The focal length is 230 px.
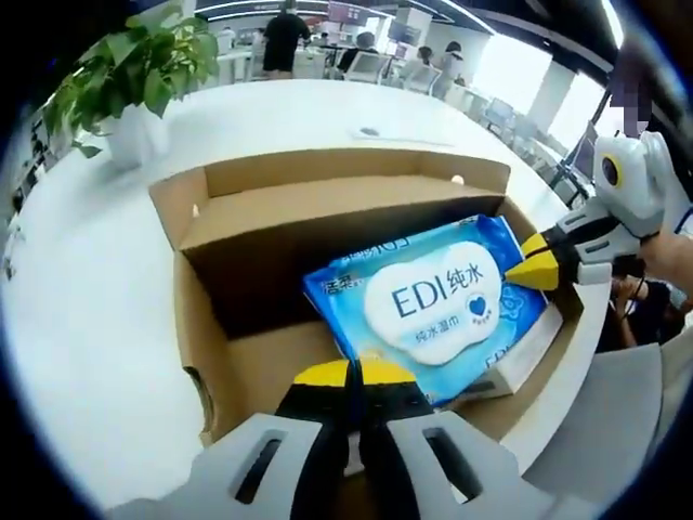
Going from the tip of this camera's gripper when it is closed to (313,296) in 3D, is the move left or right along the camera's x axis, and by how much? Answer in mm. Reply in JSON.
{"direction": "left", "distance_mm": 22}

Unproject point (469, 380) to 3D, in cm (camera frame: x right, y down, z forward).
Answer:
(7.7, 8.3, 12.5)

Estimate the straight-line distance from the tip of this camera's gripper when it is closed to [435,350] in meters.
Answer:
0.054

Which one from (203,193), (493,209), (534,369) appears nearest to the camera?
(534,369)

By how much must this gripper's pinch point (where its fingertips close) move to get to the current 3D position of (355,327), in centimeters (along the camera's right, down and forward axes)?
(0.3, -1.0, 0.5)

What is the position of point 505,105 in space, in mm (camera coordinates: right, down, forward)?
(2945, -2994, 3013)

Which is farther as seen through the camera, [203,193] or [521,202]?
[521,202]

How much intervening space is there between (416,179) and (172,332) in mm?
322

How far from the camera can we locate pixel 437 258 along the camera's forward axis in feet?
0.504

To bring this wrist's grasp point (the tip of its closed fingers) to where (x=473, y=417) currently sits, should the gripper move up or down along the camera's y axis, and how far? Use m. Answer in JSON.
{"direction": "down", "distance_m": 0.058}

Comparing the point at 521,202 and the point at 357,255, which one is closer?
the point at 357,255

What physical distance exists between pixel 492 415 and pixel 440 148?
0.512 metres

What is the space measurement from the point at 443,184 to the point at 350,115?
1.199 ft

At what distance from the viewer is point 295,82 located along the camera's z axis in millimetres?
637

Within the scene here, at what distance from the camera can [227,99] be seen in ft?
1.557

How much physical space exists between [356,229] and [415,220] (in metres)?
0.050

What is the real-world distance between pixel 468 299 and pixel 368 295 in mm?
71

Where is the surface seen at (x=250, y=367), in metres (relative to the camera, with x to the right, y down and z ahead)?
(-0.078, 0.081, 0.143)

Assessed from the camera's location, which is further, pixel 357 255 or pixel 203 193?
pixel 203 193

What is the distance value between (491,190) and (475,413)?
22.8cm

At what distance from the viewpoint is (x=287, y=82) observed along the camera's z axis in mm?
633

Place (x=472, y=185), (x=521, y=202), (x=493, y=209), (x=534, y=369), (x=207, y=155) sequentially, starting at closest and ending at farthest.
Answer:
(x=534, y=369) → (x=493, y=209) → (x=472, y=185) → (x=207, y=155) → (x=521, y=202)

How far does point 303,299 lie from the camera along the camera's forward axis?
0.176 meters

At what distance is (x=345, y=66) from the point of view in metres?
1.811

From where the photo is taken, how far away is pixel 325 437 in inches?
1.98

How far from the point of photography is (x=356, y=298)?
0.450ft

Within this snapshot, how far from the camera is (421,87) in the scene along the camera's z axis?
2362mm
